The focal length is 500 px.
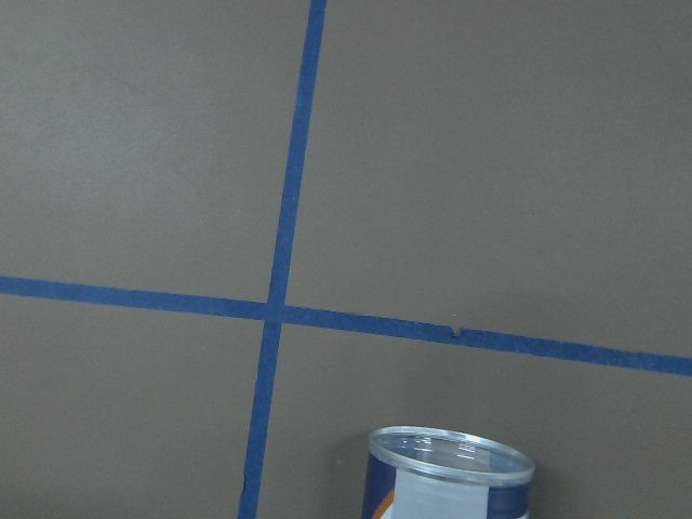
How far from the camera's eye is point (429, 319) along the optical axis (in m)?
0.28

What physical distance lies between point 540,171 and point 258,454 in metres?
0.23

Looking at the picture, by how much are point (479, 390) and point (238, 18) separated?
262 millimetres

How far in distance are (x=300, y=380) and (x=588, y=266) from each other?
176 millimetres

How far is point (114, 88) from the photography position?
0.30 m

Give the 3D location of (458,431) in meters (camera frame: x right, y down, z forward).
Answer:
(0.062, 0.094, 0.276)

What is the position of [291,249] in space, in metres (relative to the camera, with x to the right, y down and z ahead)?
(-0.032, -0.007, 0.290)

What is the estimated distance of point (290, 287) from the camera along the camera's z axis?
0.944 feet

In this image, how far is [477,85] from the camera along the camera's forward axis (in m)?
0.30

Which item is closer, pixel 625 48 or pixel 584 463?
pixel 584 463

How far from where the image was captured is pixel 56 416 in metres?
0.28

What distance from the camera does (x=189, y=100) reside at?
30.1 cm

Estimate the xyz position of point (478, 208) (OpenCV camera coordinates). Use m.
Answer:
(0.077, -0.031, 0.291)

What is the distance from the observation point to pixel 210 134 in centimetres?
29.8

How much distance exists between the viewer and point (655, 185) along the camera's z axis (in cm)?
29.2

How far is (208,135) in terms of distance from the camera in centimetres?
29.8

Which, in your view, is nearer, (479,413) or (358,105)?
(479,413)

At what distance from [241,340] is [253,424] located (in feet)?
0.15

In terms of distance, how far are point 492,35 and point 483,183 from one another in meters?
0.09

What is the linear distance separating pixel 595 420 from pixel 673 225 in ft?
0.40

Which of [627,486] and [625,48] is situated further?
[625,48]
